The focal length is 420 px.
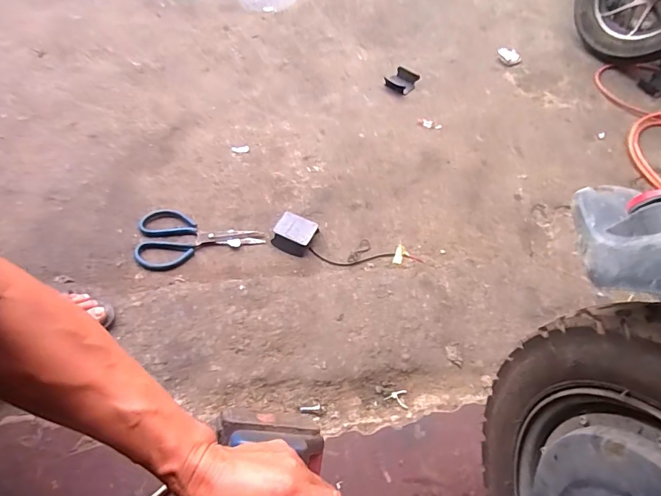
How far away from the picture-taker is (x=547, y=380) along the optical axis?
39.9cm

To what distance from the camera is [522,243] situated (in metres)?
0.855

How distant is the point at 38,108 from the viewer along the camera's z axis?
36.11 inches

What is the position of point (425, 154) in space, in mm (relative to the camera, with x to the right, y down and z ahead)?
(215, -213, 984)

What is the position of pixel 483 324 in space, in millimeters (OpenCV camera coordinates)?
(247, 124, 708)

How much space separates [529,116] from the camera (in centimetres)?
114.6

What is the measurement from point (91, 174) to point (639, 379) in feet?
2.962

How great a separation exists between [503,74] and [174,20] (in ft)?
3.312

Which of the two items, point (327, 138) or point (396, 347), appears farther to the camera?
point (327, 138)

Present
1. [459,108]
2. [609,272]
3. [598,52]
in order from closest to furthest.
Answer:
[609,272] < [459,108] < [598,52]

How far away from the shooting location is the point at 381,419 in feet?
1.954

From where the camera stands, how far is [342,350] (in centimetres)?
64.2

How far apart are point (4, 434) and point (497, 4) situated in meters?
1.810

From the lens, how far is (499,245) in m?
0.831

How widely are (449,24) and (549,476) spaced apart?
4.495 feet

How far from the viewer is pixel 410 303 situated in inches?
28.44

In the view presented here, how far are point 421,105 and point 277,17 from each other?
59.0cm

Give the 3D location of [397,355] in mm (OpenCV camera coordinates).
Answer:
(101, 164, 654)

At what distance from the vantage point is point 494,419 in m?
0.472

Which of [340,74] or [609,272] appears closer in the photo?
[609,272]

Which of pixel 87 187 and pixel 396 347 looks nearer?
pixel 396 347

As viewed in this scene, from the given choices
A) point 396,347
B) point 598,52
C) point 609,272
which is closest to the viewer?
point 609,272

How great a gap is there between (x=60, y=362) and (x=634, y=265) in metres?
0.403
